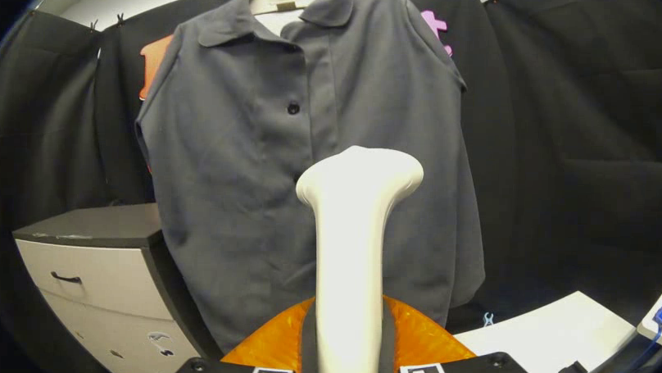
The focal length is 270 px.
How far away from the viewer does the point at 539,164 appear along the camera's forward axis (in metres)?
0.84

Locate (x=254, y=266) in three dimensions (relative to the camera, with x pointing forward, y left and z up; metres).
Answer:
(0.341, 0.106, -0.123)

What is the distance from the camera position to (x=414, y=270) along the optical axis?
0.33 m

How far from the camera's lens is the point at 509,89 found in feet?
2.94

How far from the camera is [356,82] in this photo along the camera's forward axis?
323 millimetres

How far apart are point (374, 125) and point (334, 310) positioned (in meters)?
0.27

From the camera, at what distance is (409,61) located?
31.5 cm

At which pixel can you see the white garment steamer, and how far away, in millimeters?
(351, 276), 115 millimeters

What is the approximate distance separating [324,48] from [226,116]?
0.17 meters

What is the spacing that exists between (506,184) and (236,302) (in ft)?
3.44

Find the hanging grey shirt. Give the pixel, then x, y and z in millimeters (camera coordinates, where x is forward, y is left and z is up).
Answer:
[243,154], at (327, 111, 47)

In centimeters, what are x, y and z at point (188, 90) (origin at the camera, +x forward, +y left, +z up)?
(31.9, 20.3, 15.5)

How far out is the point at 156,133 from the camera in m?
0.30

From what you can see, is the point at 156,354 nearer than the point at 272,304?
No

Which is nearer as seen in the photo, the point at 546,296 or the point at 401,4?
the point at 401,4

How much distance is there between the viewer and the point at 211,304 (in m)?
0.34

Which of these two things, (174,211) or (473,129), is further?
(473,129)

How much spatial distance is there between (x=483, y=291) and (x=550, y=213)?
47.7 centimetres

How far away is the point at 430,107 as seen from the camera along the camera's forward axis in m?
0.30
